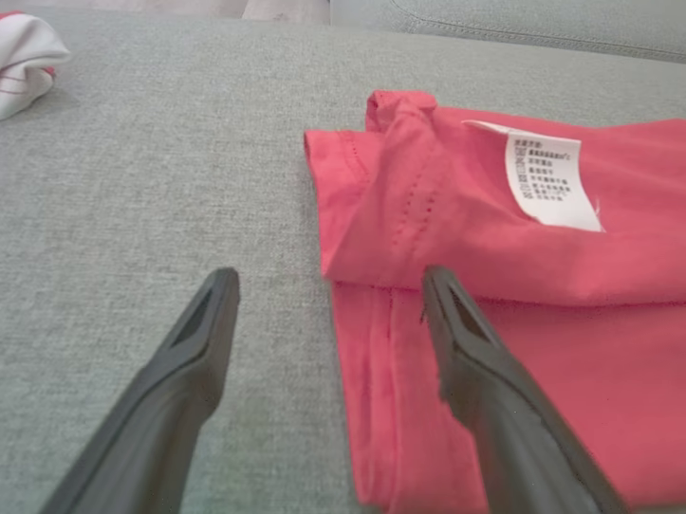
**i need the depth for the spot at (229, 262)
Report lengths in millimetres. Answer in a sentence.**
It's roughly 137 mm from the lens.

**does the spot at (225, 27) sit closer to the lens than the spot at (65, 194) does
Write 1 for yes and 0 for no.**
0

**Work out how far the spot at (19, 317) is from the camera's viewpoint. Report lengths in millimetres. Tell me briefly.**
118 mm, roughly.

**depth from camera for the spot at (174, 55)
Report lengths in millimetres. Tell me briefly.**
About 239 mm from the camera.

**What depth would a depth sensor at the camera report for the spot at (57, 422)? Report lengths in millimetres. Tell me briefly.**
Roughly 101 mm.

